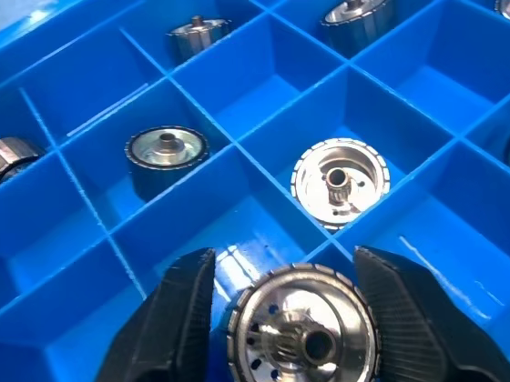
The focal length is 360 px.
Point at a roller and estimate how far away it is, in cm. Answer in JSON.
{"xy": [305, 357], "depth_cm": 8.8}
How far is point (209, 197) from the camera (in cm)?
14.6
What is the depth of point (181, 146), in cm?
15.2
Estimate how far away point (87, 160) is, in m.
0.156
